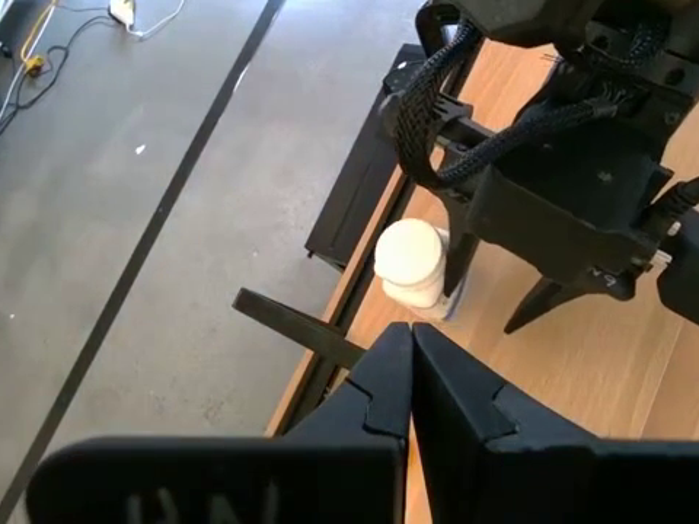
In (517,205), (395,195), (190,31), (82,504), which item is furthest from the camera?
(190,31)

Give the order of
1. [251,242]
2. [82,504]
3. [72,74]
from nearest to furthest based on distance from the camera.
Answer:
[82,504], [251,242], [72,74]

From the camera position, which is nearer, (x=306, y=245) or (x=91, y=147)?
(x=306, y=245)

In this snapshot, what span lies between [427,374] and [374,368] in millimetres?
10

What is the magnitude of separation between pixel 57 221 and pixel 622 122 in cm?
212.1

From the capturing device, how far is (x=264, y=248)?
4.710 feet

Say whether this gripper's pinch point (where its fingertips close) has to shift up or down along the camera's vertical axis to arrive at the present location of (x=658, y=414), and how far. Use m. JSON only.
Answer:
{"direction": "down", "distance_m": 0.078}

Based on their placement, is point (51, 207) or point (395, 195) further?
point (51, 207)

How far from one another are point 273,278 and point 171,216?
50.7 centimetres

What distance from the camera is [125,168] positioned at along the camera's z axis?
181.1cm

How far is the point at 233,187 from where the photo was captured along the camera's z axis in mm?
1564

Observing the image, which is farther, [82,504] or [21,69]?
[21,69]

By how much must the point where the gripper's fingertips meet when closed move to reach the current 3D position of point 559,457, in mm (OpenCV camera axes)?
(4, -3, -70)

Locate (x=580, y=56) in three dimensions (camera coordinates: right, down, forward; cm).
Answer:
(8.4, -7.5, 16.7)

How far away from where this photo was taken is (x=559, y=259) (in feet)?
0.57

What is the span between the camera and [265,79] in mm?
1658

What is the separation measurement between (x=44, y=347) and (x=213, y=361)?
755 mm

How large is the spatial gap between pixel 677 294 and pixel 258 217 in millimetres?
1367

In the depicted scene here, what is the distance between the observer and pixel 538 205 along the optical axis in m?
0.17

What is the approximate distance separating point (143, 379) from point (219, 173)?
0.70 meters

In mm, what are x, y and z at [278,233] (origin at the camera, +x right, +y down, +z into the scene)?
(-211, -85, 1434)

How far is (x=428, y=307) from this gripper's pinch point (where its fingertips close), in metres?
0.18

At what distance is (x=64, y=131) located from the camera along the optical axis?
2040mm

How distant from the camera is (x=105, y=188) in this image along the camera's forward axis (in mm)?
1824

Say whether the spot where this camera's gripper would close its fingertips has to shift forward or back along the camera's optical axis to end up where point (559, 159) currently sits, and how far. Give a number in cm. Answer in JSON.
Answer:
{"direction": "forward", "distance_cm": 5.8}

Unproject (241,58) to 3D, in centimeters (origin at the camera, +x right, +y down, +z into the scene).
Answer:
(-39.6, -74.4, 174.1)

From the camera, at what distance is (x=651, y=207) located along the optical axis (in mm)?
173
